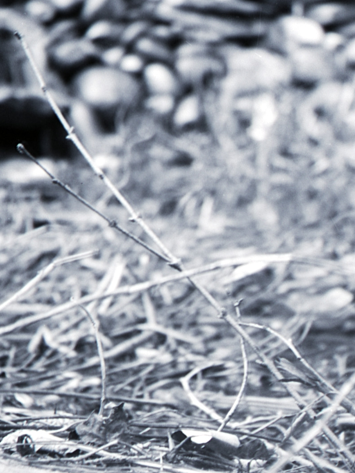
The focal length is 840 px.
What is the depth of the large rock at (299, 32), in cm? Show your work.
Opposite edges: (266, 41), (321, 27)
Real size ≈ 16.3 cm
Apparent size = √((321 - 266)² + (41 - 27)²) = 57 px
Depth = focal length × real size / apparent size = 840 × 16.3 / 57 = 240.2 cm
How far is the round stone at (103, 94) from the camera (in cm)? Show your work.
Opposite edges: (73, 90), (141, 90)
Real size ≈ 17.2 cm
Apparent size = 141 - 73 = 68 px
Depth = focal length × real size / apparent size = 840 × 17.2 / 68 = 212.5 cm
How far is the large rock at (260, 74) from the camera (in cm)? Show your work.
Opposite edges: (222, 80), (290, 80)
Real size ≈ 18.3 cm
Apparent size = 290 - 222 = 68 px
Depth = focal length × real size / apparent size = 840 × 18.3 / 68 = 226.1 cm
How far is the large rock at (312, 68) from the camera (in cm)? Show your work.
Opposite edges: (290, 66), (335, 66)
Real size ≈ 12.2 cm
Apparent size = 335 - 290 = 45 px
Depth = focal length × real size / apparent size = 840 × 12.2 / 45 = 227.7 cm
